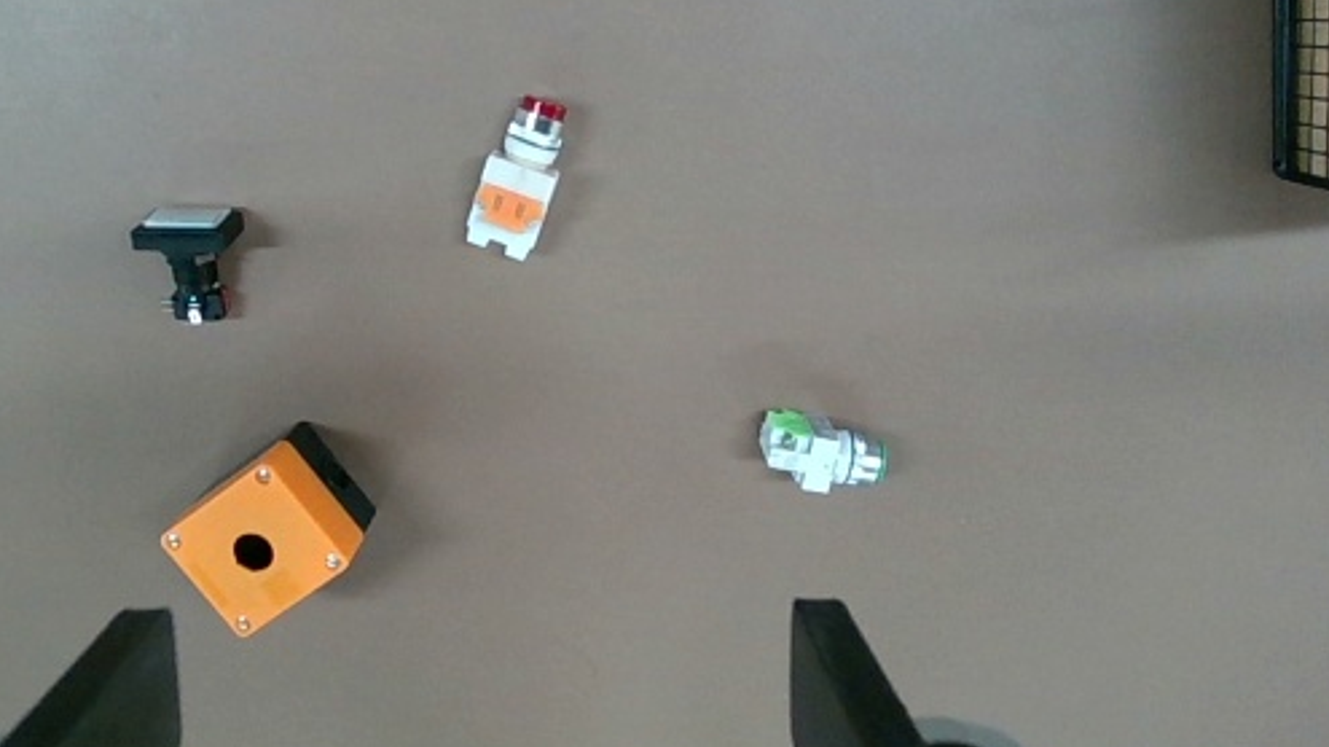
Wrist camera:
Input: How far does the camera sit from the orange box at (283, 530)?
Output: Maybe 0.538 metres.
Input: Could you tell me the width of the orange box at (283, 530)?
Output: Maybe 0.095 metres.
